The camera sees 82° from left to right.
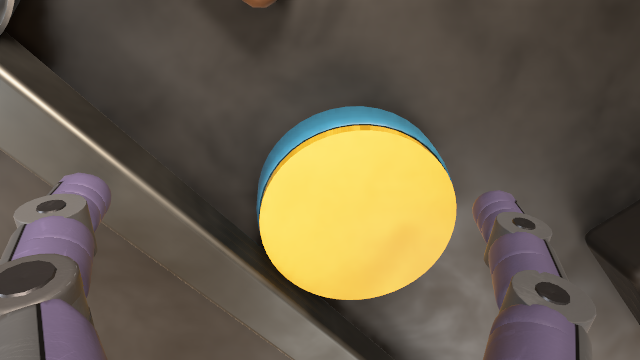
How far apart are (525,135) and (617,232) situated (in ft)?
0.292

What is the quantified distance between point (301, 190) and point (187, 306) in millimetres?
141

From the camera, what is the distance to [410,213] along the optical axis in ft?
0.634

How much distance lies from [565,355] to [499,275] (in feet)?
0.103

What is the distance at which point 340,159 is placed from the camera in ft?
0.589

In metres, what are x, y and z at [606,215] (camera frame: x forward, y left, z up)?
(0.246, -0.191, -0.024)

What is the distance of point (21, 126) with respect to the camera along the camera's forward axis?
6.21 inches

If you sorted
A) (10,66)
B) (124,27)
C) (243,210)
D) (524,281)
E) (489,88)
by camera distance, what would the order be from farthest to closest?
(243,210), (489,88), (124,27), (10,66), (524,281)

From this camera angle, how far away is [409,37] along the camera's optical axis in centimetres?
19.1

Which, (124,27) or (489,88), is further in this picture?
(489,88)

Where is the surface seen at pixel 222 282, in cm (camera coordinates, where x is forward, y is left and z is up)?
(20.0, 5.3, -5.6)

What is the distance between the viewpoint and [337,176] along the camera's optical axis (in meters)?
0.182

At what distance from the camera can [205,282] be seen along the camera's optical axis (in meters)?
0.199

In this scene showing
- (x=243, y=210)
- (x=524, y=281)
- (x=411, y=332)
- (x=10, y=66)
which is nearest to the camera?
(x=524, y=281)

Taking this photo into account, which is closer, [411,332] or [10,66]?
[10,66]

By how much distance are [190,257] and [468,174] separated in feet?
0.553

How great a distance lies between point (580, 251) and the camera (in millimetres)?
258

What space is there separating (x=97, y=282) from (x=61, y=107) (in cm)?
13.7

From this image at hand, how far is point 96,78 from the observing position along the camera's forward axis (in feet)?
0.627

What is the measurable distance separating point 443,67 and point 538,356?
0.162 meters

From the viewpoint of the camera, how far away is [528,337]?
0.073 metres

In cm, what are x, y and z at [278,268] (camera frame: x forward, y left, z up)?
(20.8, 2.3, -5.0)

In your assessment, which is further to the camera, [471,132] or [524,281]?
[471,132]
